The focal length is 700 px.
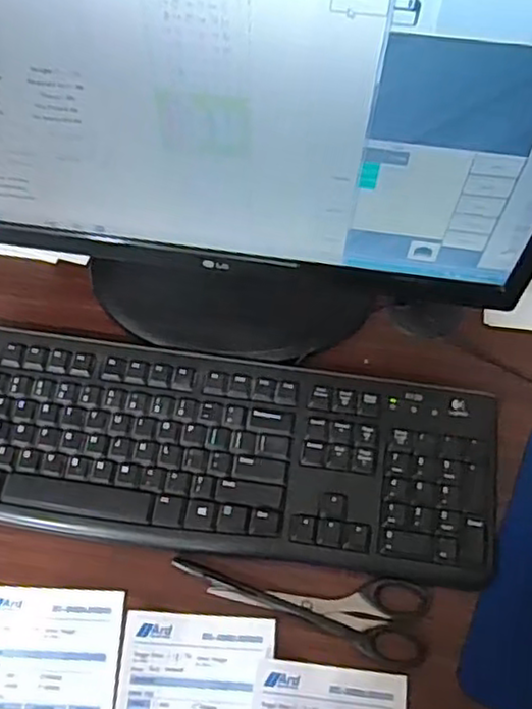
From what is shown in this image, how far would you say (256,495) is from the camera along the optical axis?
1.675 feet

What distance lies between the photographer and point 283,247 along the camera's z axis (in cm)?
49.9

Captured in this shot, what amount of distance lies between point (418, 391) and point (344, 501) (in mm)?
108

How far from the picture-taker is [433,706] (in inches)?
18.36

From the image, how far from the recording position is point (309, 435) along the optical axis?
1.740 ft

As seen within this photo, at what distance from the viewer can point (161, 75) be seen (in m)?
0.379

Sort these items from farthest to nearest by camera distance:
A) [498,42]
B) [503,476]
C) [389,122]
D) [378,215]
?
[503,476] > [378,215] > [389,122] > [498,42]

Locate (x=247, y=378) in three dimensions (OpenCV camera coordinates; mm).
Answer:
(-15, 19, 551)

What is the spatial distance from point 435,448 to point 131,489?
0.749ft

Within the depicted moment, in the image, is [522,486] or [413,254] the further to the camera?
[522,486]

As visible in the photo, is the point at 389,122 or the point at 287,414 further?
the point at 287,414

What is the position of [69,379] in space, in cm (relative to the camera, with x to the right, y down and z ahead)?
(-15.5, 2.0, 54.7)

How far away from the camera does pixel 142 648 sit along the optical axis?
47.7 centimetres

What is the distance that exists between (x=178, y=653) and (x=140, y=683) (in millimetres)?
32

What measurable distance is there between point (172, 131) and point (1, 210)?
15.9cm

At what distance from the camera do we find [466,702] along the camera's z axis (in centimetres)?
47.1

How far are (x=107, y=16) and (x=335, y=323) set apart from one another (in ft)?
0.981

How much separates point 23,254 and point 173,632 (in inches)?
12.57

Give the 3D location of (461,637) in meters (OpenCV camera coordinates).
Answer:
(0.135, 0.196, 0.484)

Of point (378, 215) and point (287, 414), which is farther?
point (287, 414)

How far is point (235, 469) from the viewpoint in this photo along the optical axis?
0.517 meters

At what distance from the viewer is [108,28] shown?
1.177ft

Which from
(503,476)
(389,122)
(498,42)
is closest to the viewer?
(498,42)
